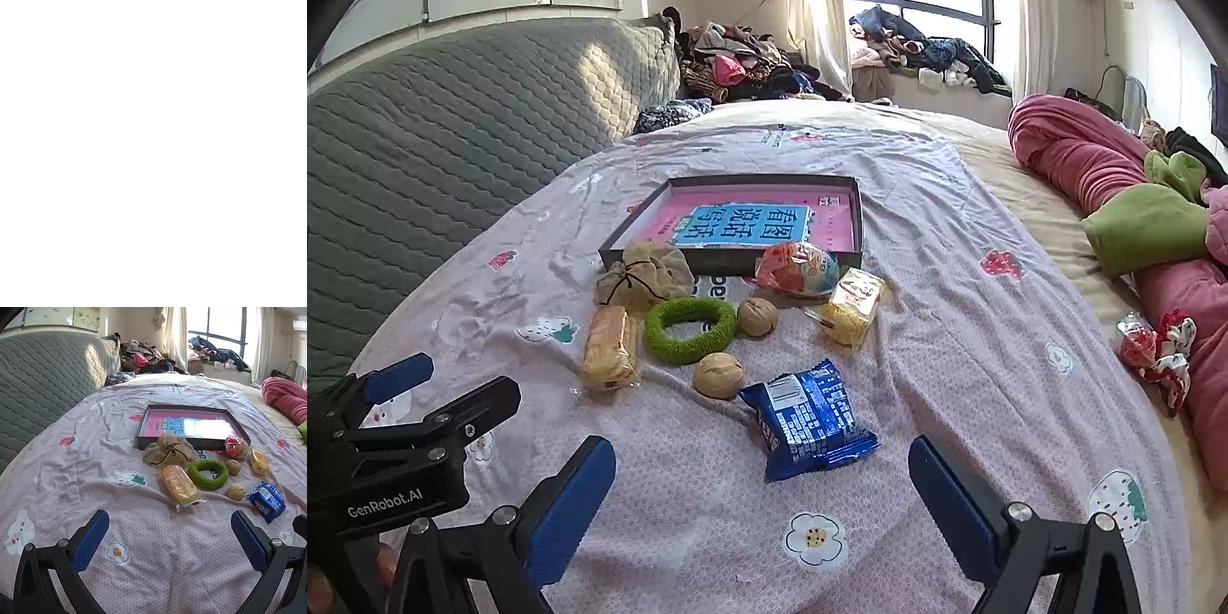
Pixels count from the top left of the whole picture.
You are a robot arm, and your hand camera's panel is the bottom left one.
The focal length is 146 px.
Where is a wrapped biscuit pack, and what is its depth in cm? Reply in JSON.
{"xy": [179, 487], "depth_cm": 23.0}
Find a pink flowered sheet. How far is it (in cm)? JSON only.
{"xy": [91, 458], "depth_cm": 30.8}
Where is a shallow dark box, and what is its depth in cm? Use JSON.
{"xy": [147, 417], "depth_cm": 46.9}
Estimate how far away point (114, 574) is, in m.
0.143
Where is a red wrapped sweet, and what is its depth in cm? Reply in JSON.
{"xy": [236, 446], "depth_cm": 29.9}
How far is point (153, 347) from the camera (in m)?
1.805
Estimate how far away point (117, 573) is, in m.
0.144
